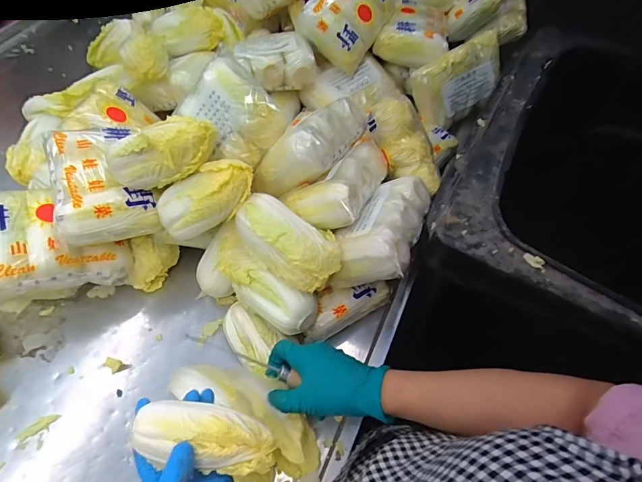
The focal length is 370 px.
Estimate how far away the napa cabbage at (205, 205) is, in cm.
49.0
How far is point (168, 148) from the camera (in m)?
0.43
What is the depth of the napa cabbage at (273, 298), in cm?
48.3
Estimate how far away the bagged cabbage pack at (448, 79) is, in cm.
72.9
